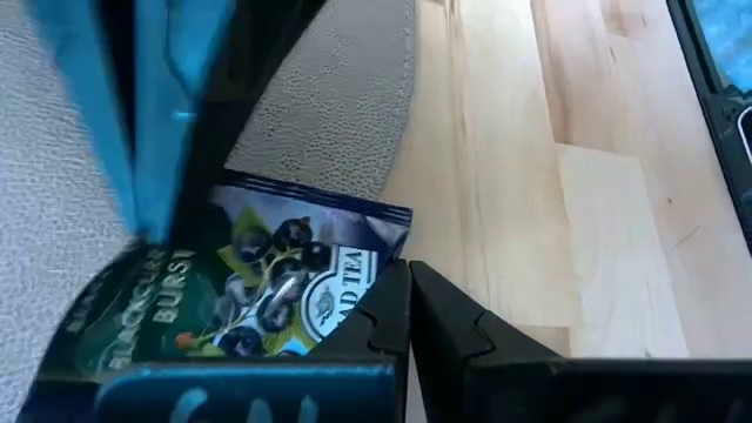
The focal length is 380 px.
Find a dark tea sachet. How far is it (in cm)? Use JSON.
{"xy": [247, 294], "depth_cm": 8.8}
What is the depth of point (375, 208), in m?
0.10
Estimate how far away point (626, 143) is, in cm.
15.5
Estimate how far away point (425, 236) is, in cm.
11.5
